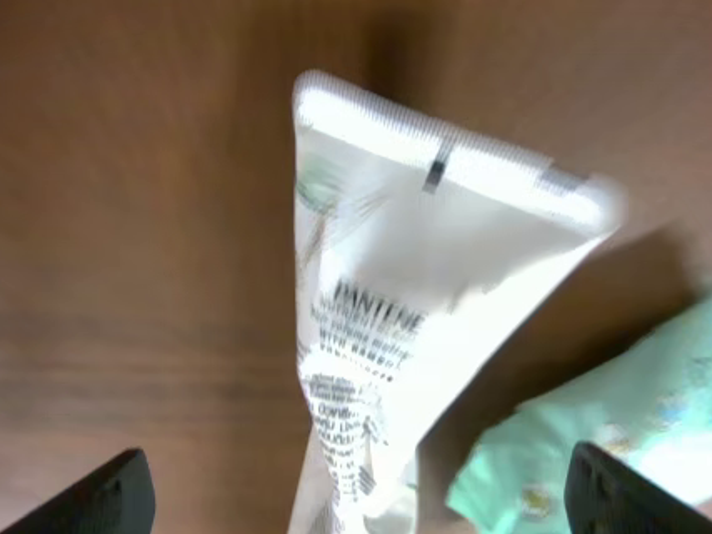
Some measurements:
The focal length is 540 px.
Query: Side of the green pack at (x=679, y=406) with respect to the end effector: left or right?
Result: right
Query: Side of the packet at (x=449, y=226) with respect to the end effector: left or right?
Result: right
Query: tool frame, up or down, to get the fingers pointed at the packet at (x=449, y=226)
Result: up
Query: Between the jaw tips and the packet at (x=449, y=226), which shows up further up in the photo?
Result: the packet at (x=449, y=226)
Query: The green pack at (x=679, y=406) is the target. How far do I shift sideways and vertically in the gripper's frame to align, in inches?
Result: right: 3.8, down: 1.3
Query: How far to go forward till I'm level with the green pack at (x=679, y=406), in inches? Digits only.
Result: 2.4
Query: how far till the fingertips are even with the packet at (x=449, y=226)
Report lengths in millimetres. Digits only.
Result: 49
